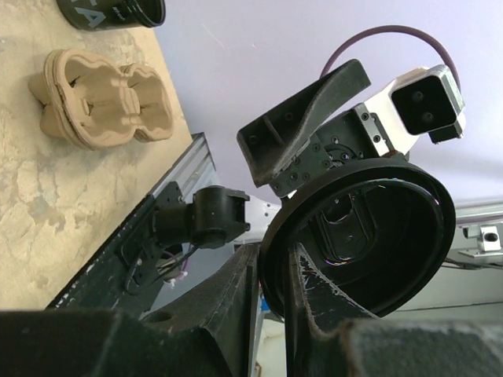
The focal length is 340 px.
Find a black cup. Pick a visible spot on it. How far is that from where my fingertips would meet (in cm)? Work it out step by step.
Where the fingertips would meet: at (272, 249), depth ≈ 14.8 cm
Black cup: at (92, 15), depth ≈ 40.8 cm
Ahead = object depth - fingertip depth = 40.8 - 14.8 = 26.0 cm
Right of the fingertips ≈ -23.4 cm
Down from the fingertips ≈ -24.0 cm
Total distance = √(ahead² + right² + down²) = √(26.0² + (-23.4)² + (-24.0)²) = 42.4 cm
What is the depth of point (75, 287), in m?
0.38
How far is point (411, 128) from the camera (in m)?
0.28
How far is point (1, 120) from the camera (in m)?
0.32
